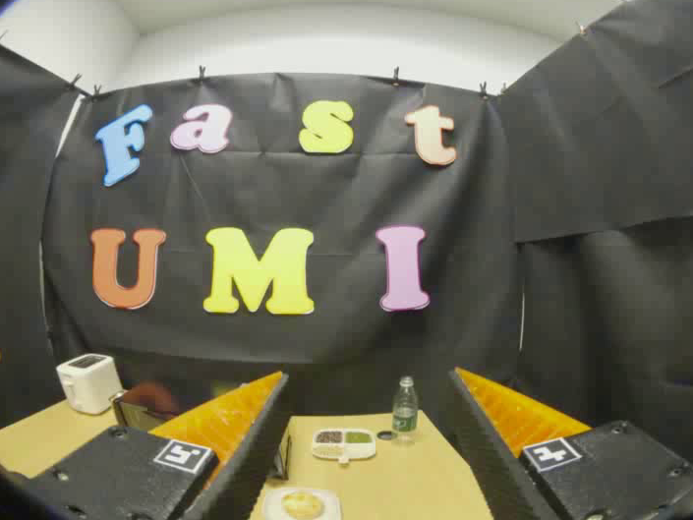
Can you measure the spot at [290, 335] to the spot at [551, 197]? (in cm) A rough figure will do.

96 cm

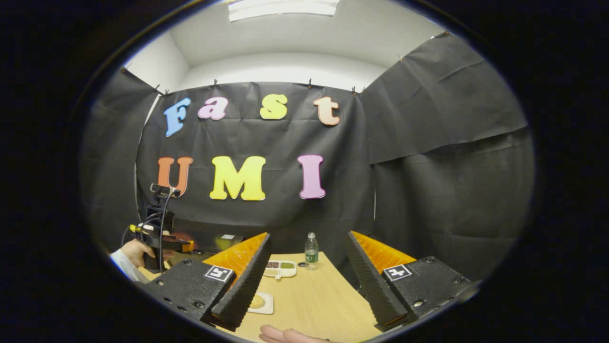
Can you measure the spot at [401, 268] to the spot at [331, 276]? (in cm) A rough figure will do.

62 cm

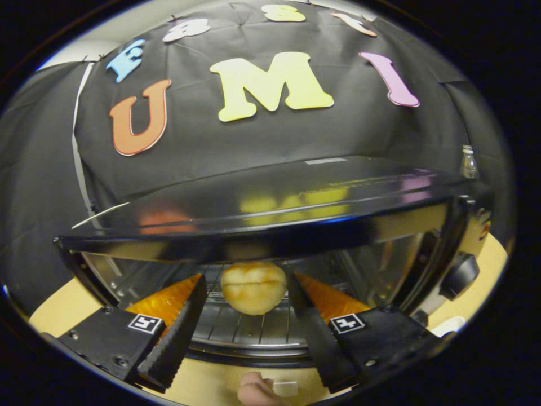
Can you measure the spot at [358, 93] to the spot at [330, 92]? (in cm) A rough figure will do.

10 cm

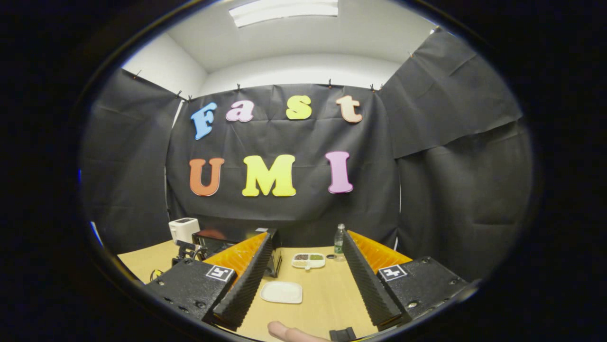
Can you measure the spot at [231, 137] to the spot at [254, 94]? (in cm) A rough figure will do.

49 cm

